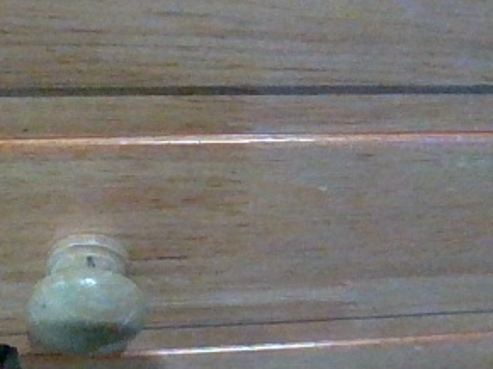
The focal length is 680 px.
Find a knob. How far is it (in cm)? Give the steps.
Location: (87, 298)
Edge pixels: (85, 233), (85, 354)
Apparent size = 354 - 233 = 121 px
Physical size ≈ 2.5 cm
Distance = focal length · physical size / apparent size = 680 · 2.5 / 121 = 14.0 cm
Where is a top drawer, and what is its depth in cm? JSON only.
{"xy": [400, 225], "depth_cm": 14.6}
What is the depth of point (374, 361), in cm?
18.5
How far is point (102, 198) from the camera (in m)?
0.13
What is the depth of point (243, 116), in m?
0.12
